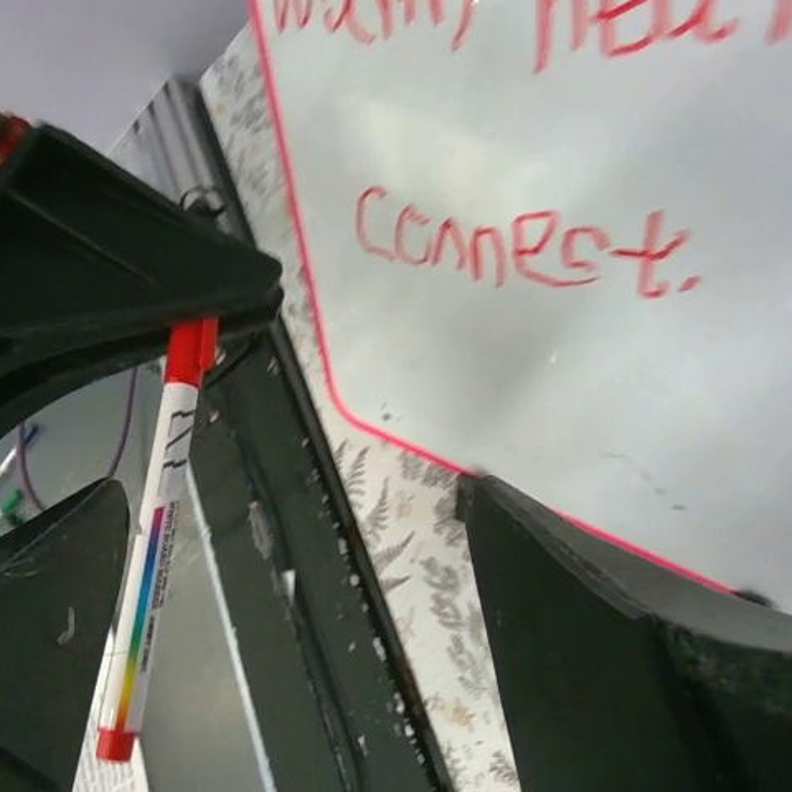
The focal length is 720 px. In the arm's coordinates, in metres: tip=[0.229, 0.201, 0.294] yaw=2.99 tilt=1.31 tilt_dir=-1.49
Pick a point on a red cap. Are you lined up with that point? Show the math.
Red cap: pixel (116, 741)
Where the gripper would land, going straight down: (685, 589)
Error right in the image ≈ -0.065 m
Error up in the image ≈ -0.052 m
Image right, in the arm's axes = (cos(yaw), sin(yaw)) = (cos(2.99), sin(2.99)) = (-0.989, 0.151)
Image up, in the arm's axes = (-sin(yaw), cos(yaw)) = (-0.151, -0.989)
Move = error right × image right + error up × image up = -0.065 × (-0.989, 0.151) + (-0.052) × (-0.151, -0.989) = (0.072, 0.042) m
Goal = tip + move = (0.229, 0.201) + (0.072, 0.042) = (0.301, 0.243) m
Distance to move = √(0.072² + 0.042²) = 0.083 m
Lined up (within 0.02 m)? 0.083 ≥ 0.02, so no
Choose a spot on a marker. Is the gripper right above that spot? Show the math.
Marker: pixel (193, 337)
Where the gripper would land, going straight down: (685, 589)
Error right in the image ≈ -0.054 m
Error up in the image ≈ 0.057 m
Image right, in the arm's axes = (cos(yaw), sin(yaw)) = (cos(2.99), sin(2.99)) = (-0.989, 0.151)
Image up, in the arm's axes = (-sin(yaw), cos(yaw)) = (-0.151, -0.989)
Move = error right × image right + error up × image up = -0.054 × (-0.989, 0.151) + 0.057 × (-0.151, -0.989) = (0.045, -0.065) m
Goal = tip + move = (0.229, 0.201) + (0.045, -0.065) = (0.274, 0.136) m
Distance to move = √(0.045² + (-0.065)²) = 0.079 m
Lined up (within 0.02 m)? 0.079 ≥ 0.02, so no
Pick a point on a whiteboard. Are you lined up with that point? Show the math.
Whiteboard: pixel (645, 218)
Where the gripper would land, going straight down: (685, 589)
Error right in the image ≈ 0.046 m, after correcting for the viewing angle (in raw pixels, the point is left of the landing spot)
Error up in the image ≈ 0.120 m
Image right, in the arm's axes = (cos(yaw), sin(yaw)) = (cos(2.99), sin(2.99)) = (-0.989, 0.151)
Image up, in the arm's axes = (-sin(yaw), cos(yaw)) = (-0.151, -0.989)
Move = error right × image right + error up × image up = 0.046 × (-0.989, 0.151) + 0.120 × (-0.151, -0.989) = (-0.064, -0.112) m
Goal = tip + move = (0.229, 0.201) + (-0.064, -0.112) = (0.165, 0.089) m
Distance to move = √((-0.064)² + (-0.112)²) = 0.129 m
Lined up (within 0.02 m)? 0.129 ≥ 0.02, so no
